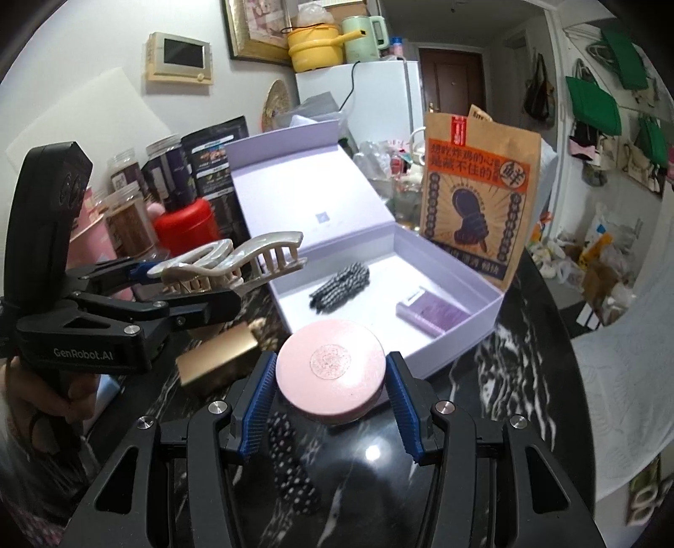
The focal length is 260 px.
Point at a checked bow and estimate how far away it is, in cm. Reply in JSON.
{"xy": [341, 284], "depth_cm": 35.1}
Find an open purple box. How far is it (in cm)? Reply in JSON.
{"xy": [459, 334], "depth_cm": 23.2}
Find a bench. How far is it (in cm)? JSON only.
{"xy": [526, 380], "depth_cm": 21.4}
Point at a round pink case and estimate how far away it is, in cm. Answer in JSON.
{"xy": [331, 369], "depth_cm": 10.7}
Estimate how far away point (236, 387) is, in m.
0.090
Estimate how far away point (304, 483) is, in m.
0.179
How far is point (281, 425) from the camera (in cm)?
23.0
